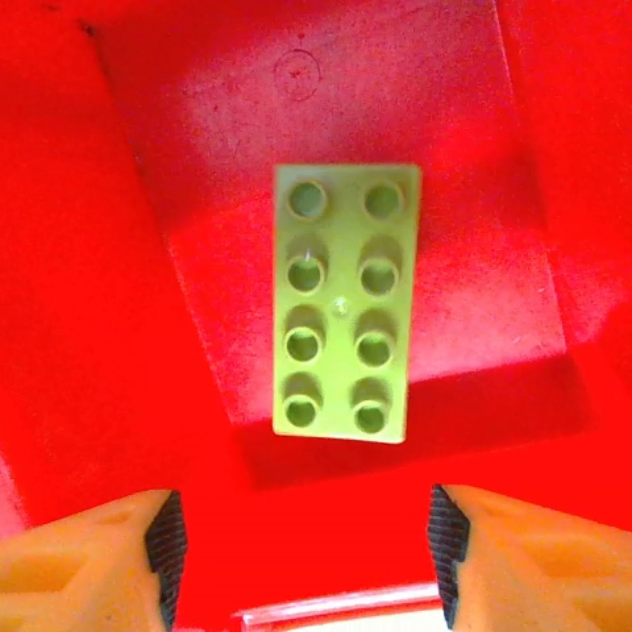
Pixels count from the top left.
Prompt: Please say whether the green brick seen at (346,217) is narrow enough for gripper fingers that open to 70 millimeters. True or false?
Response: true

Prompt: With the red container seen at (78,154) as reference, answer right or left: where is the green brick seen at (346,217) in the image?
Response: right

